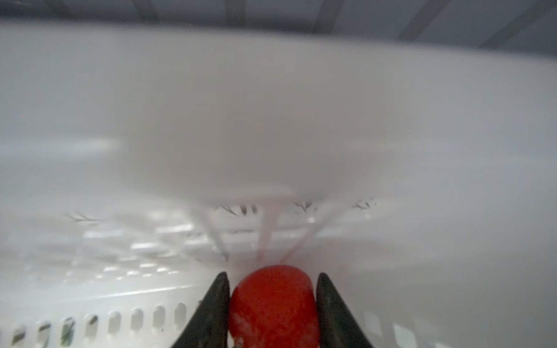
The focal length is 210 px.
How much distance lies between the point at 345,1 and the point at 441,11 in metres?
0.054

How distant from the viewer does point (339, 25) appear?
12.4 cm

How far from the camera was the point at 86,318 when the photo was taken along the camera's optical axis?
95mm

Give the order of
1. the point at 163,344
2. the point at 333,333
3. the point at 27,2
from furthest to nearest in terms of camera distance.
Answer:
the point at 27,2 > the point at 163,344 > the point at 333,333

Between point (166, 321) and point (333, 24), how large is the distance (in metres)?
0.173

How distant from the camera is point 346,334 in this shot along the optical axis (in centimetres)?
6.5

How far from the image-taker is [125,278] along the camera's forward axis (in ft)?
0.331

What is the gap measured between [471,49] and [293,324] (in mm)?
184

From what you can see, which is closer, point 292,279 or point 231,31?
point 292,279

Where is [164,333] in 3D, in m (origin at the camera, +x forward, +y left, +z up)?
(0.099, 0.053, -0.069)

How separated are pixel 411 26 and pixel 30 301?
0.771 ft

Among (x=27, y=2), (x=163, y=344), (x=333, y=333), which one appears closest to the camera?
(x=333, y=333)

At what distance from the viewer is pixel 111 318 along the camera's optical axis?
9.7 cm

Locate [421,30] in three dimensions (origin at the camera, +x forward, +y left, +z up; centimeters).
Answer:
(12.5, -8.6, 8.1)

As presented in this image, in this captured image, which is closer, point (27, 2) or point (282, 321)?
point (282, 321)

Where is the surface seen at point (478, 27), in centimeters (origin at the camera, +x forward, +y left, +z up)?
(12.2, -11.7, 8.0)

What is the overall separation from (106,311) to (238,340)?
0.068 meters

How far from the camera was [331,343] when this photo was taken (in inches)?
2.91

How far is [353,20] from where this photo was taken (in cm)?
12.1

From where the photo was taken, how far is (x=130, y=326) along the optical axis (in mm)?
97

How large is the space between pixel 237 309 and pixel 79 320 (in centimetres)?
7.9

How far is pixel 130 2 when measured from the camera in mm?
116

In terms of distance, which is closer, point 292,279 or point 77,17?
point 292,279
